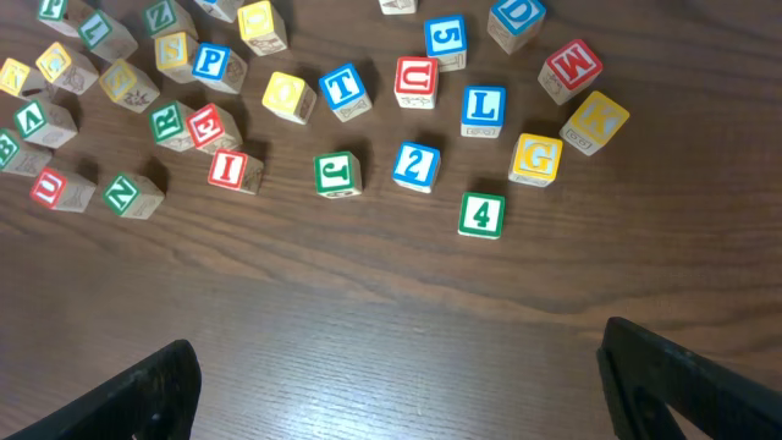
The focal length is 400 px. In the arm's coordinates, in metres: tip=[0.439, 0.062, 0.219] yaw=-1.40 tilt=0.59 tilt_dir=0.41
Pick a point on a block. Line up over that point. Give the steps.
Block: at (601, 116)
Spot straight below the gripper: (433, 302)
Gap right in the image: about 0.121 m
Gap up in the image: about 0.132 m
Image right, in the arm's axes = (cos(yaw), sin(yaw)) = (cos(-1.40), sin(-1.40)) = (0.170, -0.985)
Image up, in the arm's axes = (-sin(yaw), cos(yaw)) = (0.985, 0.170)
Move = gap right * image right + gap up * image up = 0.121 * (0.170, -0.985) + 0.132 * (0.985, 0.170) = (0.151, -0.097) m
New position = tip + move = (0.439, 0.062) + (0.151, -0.097) = (0.590, -0.035) m
Distance to move = sqrt(0.151^2 + (-0.097)^2) = 0.179 m
Lined up already (within 0.02 m)? 0.179 >= 0.02, so no
